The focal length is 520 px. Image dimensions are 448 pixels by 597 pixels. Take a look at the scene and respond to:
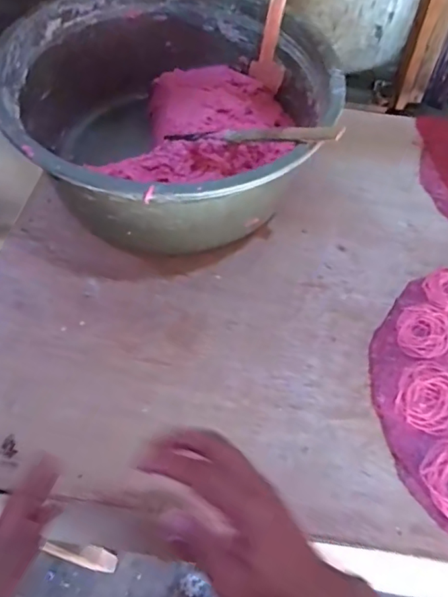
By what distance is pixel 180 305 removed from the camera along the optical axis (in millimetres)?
639

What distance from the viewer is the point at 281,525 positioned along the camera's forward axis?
0.34m

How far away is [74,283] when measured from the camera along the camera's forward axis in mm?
652

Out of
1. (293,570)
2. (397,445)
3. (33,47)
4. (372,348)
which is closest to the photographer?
(293,570)

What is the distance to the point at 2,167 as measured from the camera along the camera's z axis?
132.1 centimetres

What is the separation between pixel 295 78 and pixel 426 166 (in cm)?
24.5

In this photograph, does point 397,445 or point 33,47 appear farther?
point 33,47

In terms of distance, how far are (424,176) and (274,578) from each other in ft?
2.04

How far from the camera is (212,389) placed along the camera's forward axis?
590 mm

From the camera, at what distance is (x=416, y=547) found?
0.52 metres

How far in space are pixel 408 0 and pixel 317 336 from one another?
0.61m

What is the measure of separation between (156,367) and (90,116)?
428 mm

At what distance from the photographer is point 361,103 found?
3.241ft

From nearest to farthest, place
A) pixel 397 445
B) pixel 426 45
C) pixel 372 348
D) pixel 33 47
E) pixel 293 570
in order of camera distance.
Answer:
pixel 293 570 < pixel 397 445 < pixel 372 348 < pixel 33 47 < pixel 426 45

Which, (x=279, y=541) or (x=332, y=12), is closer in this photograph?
(x=279, y=541)

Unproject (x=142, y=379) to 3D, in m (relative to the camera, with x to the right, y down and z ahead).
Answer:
(-0.090, 0.088, 0.588)

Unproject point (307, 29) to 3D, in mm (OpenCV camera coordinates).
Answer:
(112, -363, 667)

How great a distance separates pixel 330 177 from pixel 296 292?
0.20 m

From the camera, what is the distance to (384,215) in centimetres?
72.3

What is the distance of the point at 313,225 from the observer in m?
0.72

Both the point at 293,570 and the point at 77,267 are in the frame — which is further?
the point at 77,267

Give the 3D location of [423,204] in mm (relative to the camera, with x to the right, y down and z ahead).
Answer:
(292, -138, 733)

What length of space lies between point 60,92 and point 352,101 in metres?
0.56
